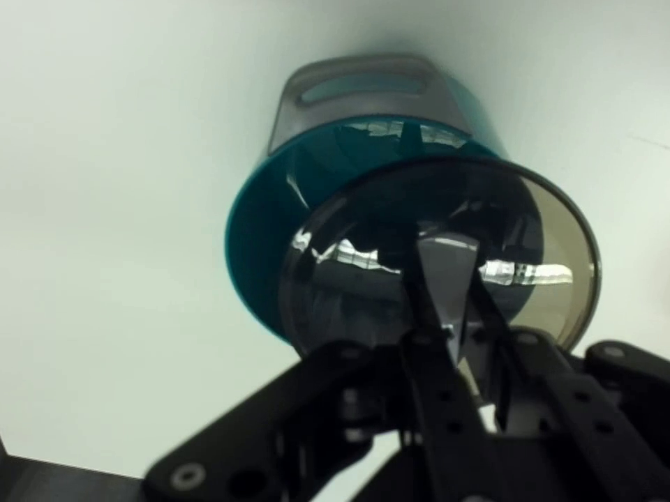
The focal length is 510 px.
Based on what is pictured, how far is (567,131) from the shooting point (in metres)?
0.23

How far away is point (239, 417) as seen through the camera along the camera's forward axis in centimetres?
9.9

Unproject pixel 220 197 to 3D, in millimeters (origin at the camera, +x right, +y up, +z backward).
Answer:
(-59, 28, -269)

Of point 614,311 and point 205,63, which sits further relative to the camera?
point 614,311

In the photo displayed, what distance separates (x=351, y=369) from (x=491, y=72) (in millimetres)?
159

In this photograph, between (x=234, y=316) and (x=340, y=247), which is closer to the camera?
(x=340, y=247)

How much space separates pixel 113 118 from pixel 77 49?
0.107ft

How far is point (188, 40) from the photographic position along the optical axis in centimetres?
22.1

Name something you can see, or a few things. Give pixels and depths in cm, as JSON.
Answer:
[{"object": "blue pot", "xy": [256, 258], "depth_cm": 17.9}, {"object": "lid", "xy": [558, 293], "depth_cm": 16.8}]

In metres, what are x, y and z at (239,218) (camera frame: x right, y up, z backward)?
(-0.031, 0.011, -0.169)

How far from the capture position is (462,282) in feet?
0.52

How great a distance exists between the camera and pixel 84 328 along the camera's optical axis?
1.119 feet

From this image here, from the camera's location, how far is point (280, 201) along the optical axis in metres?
0.17

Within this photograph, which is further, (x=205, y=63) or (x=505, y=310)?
(x=205, y=63)

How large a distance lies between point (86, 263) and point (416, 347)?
0.25 meters

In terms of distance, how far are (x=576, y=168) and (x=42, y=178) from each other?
269 millimetres

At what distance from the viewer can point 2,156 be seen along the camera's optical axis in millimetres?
266

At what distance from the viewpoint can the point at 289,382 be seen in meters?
0.11
